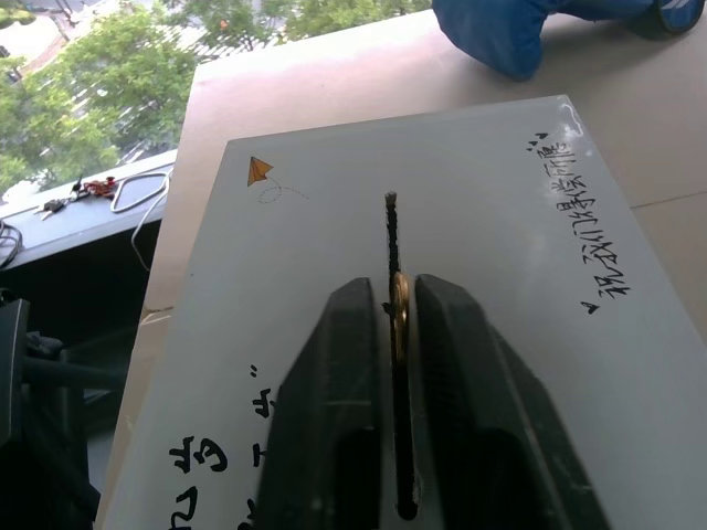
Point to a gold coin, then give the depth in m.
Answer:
[399, 318], 0.095 m

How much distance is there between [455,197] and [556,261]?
3.5 cm

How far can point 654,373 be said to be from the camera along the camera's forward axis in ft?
0.315

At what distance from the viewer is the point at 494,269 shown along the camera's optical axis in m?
0.116

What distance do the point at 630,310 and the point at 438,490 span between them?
68 millimetres

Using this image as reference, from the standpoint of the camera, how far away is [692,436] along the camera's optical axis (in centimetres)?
8.7

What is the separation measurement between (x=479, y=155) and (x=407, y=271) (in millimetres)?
55

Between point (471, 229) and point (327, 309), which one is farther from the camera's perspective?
point (471, 229)

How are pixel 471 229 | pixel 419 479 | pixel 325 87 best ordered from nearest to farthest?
pixel 419 479, pixel 471 229, pixel 325 87

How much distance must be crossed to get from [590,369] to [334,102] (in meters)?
0.396

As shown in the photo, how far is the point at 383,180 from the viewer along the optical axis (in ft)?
0.472

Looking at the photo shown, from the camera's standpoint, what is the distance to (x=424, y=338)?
0.264 ft

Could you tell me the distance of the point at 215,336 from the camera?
0.118 meters

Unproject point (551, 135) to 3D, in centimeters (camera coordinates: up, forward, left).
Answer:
(4.6, 15.0, -6.9)

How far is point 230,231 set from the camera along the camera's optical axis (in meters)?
0.142

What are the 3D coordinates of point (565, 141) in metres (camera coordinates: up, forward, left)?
(0.043, 0.147, -0.072)

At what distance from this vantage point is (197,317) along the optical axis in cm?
12.3

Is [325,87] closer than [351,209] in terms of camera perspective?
No
